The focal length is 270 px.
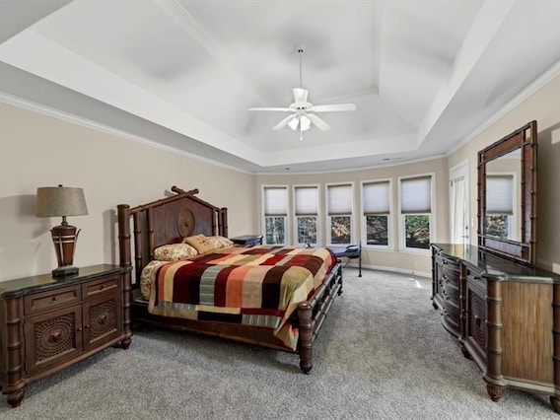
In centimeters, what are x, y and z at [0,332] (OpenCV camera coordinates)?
(-226, 100, 219)

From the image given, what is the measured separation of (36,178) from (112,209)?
2.78 feet

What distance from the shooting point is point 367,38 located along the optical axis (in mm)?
3004

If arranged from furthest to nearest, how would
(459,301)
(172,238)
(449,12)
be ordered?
(172,238) > (459,301) > (449,12)

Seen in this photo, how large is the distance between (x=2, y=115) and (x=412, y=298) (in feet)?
17.8

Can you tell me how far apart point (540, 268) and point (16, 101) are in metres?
4.95

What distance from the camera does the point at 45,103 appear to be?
2.69m

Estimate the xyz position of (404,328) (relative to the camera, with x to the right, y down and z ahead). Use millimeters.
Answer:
(1491, 1418, 3160)

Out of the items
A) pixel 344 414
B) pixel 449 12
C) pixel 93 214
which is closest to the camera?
pixel 344 414

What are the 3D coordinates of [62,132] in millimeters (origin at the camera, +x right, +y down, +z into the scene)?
(-2367, -843, 2931)

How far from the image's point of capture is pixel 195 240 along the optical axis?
4.22 m

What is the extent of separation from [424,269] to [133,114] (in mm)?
5697

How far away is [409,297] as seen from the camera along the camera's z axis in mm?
4226

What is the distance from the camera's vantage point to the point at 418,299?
4.12 metres

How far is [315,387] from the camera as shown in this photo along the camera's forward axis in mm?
2141

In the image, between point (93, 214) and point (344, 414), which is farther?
point (93, 214)

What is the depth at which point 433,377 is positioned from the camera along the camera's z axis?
88.4 inches

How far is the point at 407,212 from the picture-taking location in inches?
228

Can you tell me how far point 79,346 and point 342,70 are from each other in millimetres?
4371

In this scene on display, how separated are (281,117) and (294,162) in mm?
1142

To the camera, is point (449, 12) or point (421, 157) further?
point (421, 157)

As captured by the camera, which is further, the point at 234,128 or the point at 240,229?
the point at 240,229

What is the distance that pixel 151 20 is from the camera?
256 centimetres
